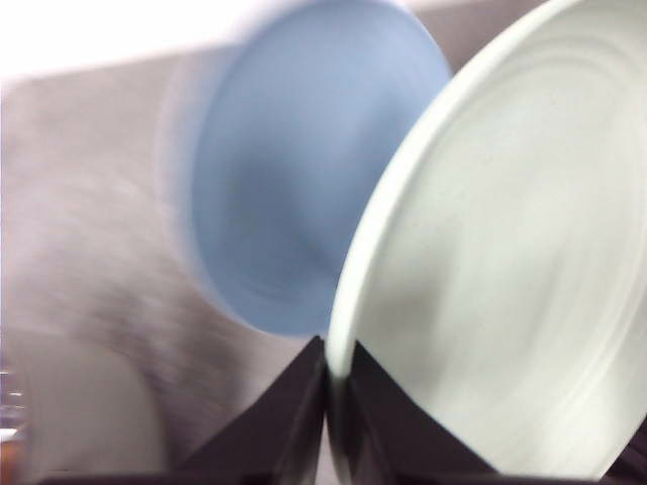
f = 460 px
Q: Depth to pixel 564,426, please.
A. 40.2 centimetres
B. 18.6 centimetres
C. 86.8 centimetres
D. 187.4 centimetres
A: B
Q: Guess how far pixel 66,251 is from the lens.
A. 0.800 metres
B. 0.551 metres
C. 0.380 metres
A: B
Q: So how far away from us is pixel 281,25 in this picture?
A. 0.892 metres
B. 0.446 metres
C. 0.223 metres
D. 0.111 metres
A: C
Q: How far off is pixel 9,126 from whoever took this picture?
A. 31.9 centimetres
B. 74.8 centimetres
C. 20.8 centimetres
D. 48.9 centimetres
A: B
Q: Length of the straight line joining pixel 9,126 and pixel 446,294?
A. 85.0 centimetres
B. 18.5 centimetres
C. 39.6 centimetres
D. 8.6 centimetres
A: A
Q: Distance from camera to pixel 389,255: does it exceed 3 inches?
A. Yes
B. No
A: A
